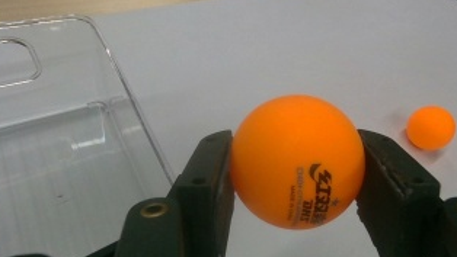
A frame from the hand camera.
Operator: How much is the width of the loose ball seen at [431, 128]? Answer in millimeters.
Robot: It's about 40 millimeters across.
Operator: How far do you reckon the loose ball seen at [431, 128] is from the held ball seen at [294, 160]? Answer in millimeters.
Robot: Straight line: 244 millimeters.
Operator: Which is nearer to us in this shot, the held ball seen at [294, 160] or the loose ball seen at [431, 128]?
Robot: It's the held ball.
